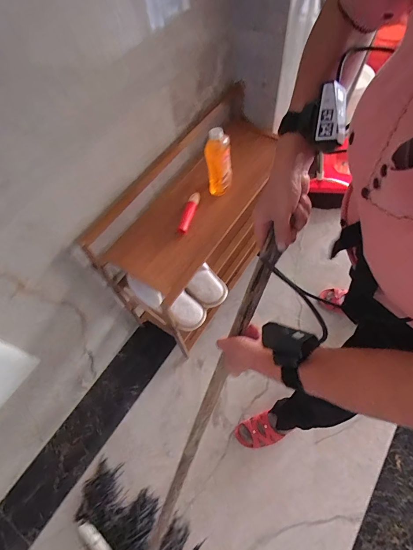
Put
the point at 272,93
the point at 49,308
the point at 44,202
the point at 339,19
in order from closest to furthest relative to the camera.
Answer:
the point at 339,19 < the point at 44,202 < the point at 49,308 < the point at 272,93

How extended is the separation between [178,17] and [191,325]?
0.729 metres

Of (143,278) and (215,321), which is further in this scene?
(215,321)

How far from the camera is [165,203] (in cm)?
85.7

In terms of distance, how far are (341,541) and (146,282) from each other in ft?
2.973

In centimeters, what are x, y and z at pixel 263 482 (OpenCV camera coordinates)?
(17.6, 63.8, 94.8)

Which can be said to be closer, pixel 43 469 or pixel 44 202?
pixel 44 202

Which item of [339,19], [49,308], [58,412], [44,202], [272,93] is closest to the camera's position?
[339,19]

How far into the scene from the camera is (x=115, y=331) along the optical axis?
1047 mm

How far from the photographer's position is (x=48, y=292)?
0.708 m

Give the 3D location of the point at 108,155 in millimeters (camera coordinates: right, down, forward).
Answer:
(-214, -260, 674)

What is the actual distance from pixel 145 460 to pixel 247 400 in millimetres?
375

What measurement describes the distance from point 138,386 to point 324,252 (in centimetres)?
88.0

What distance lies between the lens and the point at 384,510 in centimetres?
89.9

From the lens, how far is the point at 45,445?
3.293 ft

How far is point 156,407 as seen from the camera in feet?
3.480

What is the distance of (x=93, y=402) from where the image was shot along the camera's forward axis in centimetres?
107.1

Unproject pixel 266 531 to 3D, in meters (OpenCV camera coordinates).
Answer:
(0.174, 0.744, 0.896)

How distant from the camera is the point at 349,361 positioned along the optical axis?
0.332 metres

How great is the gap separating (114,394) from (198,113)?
95.1 centimetres

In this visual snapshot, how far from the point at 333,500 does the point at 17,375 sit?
944 millimetres

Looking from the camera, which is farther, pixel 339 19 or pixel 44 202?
pixel 44 202

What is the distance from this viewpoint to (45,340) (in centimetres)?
77.2
